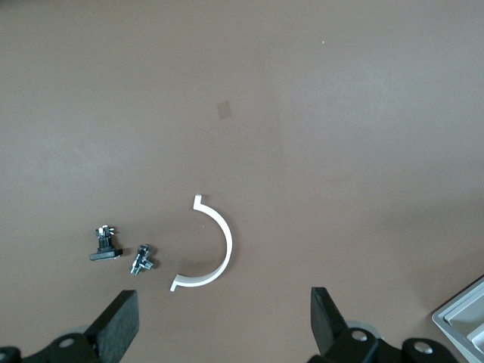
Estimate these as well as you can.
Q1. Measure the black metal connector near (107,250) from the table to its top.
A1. Its top is 0.018 m up.

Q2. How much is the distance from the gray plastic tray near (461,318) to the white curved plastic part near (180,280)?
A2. Close to 0.545 m.

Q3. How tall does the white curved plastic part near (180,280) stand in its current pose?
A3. It's 0.018 m tall.

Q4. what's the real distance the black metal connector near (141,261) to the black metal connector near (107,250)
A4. approx 0.069 m

